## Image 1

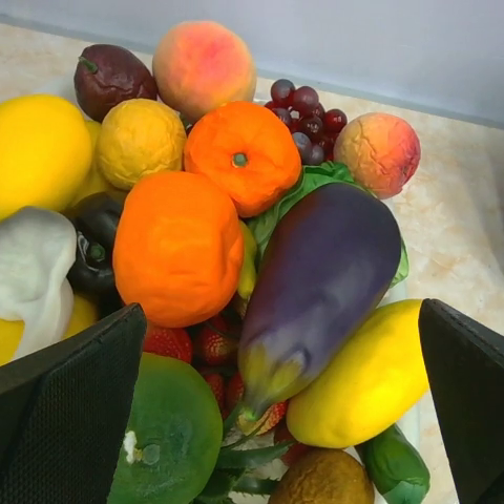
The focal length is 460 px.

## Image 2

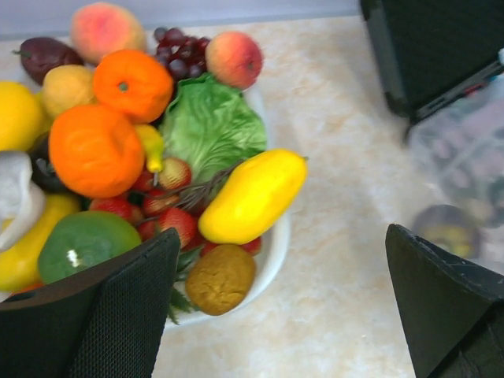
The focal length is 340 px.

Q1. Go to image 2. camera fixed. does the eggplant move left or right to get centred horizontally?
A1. Right.

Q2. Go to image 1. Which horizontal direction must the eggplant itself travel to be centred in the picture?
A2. Left.

